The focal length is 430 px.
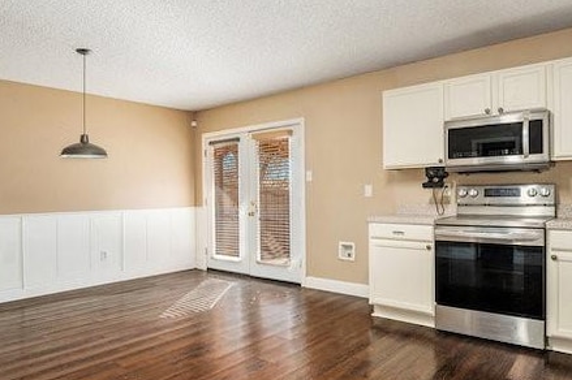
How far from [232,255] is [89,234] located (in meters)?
1.96

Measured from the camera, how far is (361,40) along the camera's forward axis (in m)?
3.78

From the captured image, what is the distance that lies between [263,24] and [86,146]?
199cm

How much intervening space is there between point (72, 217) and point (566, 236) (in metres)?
5.08

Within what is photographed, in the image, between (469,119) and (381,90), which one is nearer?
(469,119)

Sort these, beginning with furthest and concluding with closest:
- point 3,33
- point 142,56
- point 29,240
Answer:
1. point 29,240
2. point 142,56
3. point 3,33

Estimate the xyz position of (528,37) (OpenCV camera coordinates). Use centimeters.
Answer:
(206, -131, 378)

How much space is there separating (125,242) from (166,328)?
2.42 metres

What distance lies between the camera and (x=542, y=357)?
10.2 feet

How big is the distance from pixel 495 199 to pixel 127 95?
447 centimetres

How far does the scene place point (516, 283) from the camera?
3291 mm

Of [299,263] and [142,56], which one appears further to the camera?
[299,263]

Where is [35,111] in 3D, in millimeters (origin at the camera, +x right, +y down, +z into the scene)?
(-2978, -937, 4904)

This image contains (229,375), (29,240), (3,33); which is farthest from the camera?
(29,240)

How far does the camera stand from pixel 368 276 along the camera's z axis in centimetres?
475

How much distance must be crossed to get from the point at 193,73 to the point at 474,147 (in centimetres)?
286

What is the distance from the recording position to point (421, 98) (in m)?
4.03

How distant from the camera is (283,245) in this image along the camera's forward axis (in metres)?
5.54

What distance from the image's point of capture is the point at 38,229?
4.88 meters

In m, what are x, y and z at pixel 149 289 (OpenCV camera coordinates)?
(-1.69, 1.23, 5.16)

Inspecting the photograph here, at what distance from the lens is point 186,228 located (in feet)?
21.4

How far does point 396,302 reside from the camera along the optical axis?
3.88 m

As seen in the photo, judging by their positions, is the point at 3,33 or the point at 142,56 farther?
the point at 142,56
